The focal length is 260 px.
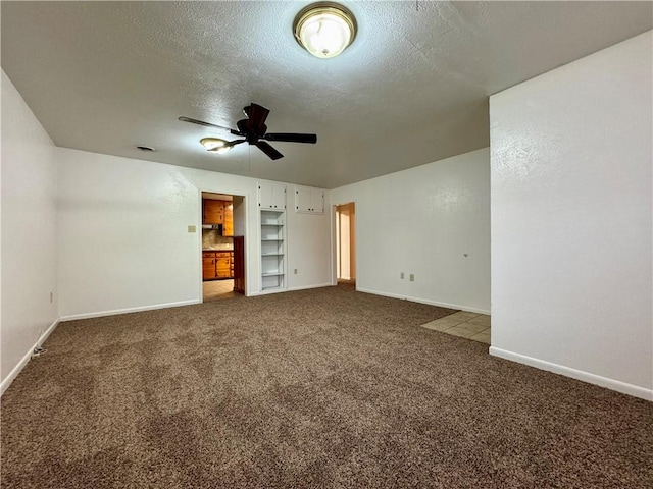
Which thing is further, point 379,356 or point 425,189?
point 425,189

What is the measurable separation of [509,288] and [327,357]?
1661 mm

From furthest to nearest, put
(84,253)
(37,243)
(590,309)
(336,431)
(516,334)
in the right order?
(84,253) → (37,243) → (516,334) → (590,309) → (336,431)

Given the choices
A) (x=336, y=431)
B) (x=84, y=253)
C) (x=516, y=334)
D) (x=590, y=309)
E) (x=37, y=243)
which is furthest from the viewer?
(x=84, y=253)

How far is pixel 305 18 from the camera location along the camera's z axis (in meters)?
1.46

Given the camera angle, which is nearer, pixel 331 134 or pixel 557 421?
pixel 557 421

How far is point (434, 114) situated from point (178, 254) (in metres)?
4.14

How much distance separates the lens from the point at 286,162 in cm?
414

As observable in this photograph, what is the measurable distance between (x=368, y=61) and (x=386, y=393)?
7.49 ft

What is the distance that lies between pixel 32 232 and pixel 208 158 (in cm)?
213

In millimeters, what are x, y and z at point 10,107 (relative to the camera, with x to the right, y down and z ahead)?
(-2443, -1062, 2031)

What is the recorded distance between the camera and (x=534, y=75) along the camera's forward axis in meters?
2.05

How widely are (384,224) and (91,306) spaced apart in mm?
4774

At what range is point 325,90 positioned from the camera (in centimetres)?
219

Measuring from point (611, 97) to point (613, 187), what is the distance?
609 mm

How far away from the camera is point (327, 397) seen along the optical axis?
1698 mm

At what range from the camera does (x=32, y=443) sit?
4.29ft

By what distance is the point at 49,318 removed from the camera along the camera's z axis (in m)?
2.98

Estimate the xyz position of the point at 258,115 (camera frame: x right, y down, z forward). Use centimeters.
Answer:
(-56, -107, 217)

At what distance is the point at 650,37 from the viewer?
1.62m

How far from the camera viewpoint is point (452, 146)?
3555mm

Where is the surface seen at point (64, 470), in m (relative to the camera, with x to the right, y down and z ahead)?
(-1.15, 0.99, 1.15)

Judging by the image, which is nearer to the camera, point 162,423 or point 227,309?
point 162,423
